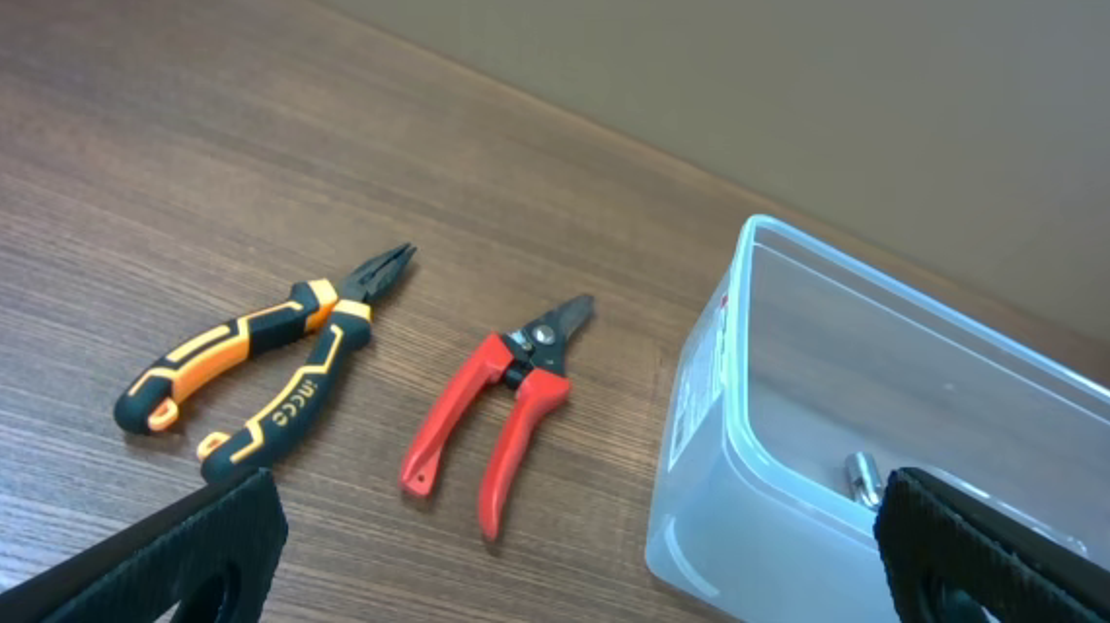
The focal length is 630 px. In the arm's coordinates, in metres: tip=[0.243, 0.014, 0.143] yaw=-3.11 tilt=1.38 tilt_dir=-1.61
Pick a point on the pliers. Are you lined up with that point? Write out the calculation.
Pliers: pixel (322, 308)
Spot straight below the gripper: below the picture
Error right in the picture: about -0.072 m
Error up in the picture: about 0.162 m
Picture right, in the arm's axes = (cos(yaw), sin(yaw)) = (cos(-3.11), sin(-3.11)) = (-1.000, -0.032)
Picture up, in the arm's axes = (-sin(yaw), cos(yaw)) = (0.032, -1.000)
Move = error right * picture right + error up * picture up = -0.072 * (-1.000, -0.032) + 0.162 * (0.032, -1.000) = (0.077, -0.160) m
Target = tip + move = (0.243, 0.014) + (0.077, -0.160) = (0.320, -0.146) m
Distance to move = sqrt(0.077^2 + (-0.160)^2) = 0.178 m
Lined up (within 0.02 m)? 0.178 >= 0.02, so no
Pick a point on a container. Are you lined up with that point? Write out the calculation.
Container: pixel (838, 368)
Spot straight below the gripper: below the picture
Error right in the picture: about 0.205 m
Error up in the picture: about 0.203 m
Picture right, in the arm's axes = (cos(yaw), sin(yaw)) = (cos(-3.11), sin(-3.11)) = (-1.000, -0.032)
Picture up, in the arm's axes = (-sin(yaw), cos(yaw)) = (0.032, -1.000)
Move = error right * picture right + error up * picture up = 0.205 * (-1.000, -0.032) + 0.203 * (0.032, -1.000) = (-0.199, -0.210) m
Target = tip + move = (0.243, 0.014) + (-0.199, -0.210) = (0.044, -0.196) m
Distance to move = sqrt((-0.199)^2 + (-0.210)^2) = 0.289 m
Lined up (within 0.02 m)? 0.289 >= 0.02, so no
